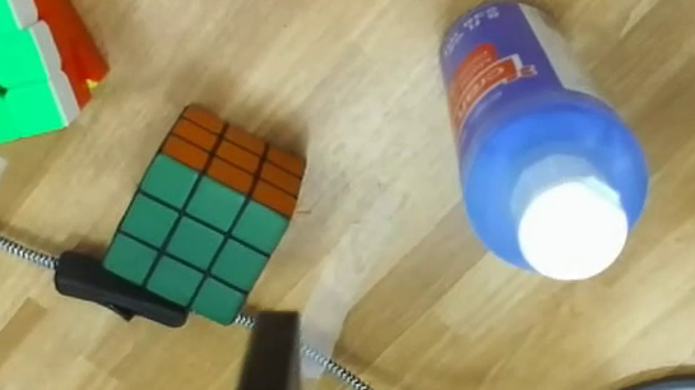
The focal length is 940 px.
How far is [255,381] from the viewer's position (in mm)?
130

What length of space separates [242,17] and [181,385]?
0.181 m

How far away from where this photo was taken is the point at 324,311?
41.7 centimetres

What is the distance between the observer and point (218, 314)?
36.1cm

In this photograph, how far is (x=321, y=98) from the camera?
38.4 centimetres

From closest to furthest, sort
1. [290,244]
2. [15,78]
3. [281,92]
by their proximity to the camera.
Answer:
[15,78], [281,92], [290,244]

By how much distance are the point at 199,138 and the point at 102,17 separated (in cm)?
6.5

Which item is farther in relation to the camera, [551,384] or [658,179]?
[551,384]

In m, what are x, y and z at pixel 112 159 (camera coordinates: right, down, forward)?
(-0.099, -0.014, 0.400)

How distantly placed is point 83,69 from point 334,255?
0.129m

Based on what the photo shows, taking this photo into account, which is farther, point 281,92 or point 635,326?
point 635,326

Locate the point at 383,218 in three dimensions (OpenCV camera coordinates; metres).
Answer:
(0.016, 0.010, 0.402)

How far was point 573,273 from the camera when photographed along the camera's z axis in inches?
9.17

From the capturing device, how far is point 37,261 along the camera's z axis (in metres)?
0.413

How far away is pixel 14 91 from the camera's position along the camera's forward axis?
0.334m

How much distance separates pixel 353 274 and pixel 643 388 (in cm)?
14.4

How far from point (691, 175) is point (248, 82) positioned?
188 mm

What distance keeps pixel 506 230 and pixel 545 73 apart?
49 millimetres

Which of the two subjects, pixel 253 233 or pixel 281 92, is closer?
pixel 253 233

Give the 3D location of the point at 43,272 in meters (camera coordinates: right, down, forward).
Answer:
(-0.136, 0.035, 0.427)

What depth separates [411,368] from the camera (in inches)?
16.93

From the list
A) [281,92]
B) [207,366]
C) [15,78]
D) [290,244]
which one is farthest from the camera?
[207,366]

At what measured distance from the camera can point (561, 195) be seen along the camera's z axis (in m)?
0.226
